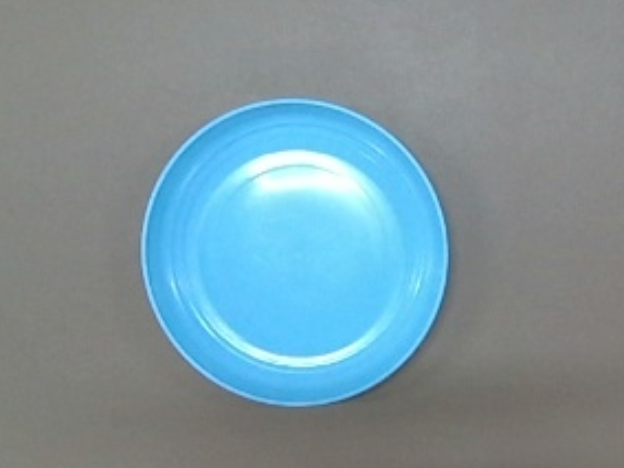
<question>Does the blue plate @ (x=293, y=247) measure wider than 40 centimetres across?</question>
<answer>No.</answer>
